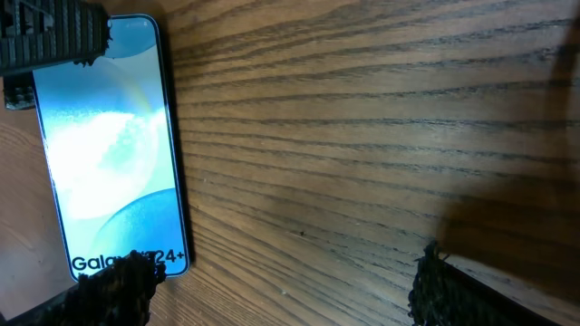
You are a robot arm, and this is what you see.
How far the fingers are from the phone at (101,100), in inches? Digits only. 5.8
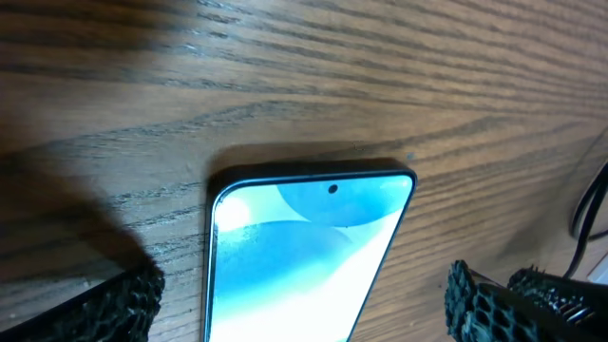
How far the fingers are from the phone at (305,218), in inches? Digits only. 0.8
